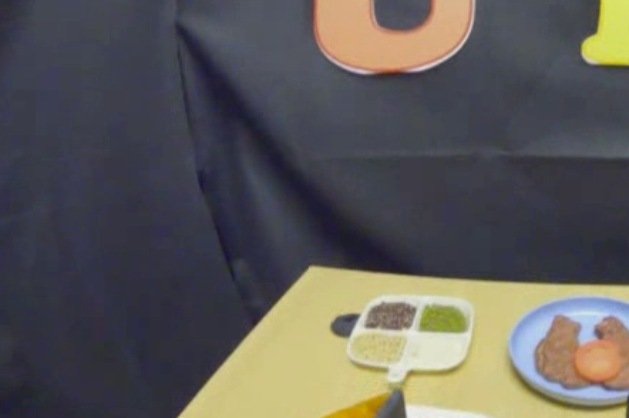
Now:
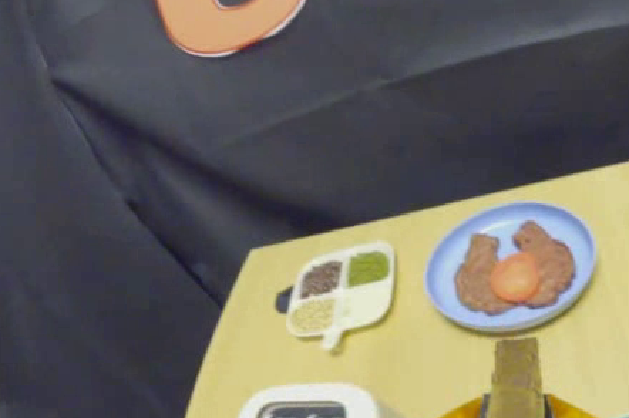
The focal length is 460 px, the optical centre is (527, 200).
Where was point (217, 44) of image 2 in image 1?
[357, 60]
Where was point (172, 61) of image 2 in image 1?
[307, 58]
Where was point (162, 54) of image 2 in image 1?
[300, 48]
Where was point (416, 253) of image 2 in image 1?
[498, 318]
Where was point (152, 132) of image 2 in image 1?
[254, 120]
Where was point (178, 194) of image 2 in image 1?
[251, 189]
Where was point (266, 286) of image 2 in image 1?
[324, 306]
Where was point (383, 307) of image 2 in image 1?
[457, 358]
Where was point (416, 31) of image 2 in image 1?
[551, 115]
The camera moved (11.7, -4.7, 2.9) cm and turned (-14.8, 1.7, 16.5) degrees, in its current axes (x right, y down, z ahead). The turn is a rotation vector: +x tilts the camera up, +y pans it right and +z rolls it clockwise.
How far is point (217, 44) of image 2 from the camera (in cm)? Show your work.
Match in image 1: (357, 60)
Lens distortion: too large to triangulate
Depth ≈ 57.2 cm
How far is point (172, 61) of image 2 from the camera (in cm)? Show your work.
Match in image 1: (307, 58)
Lens distortion: too large to triangulate
Depth ≈ 55.8 cm
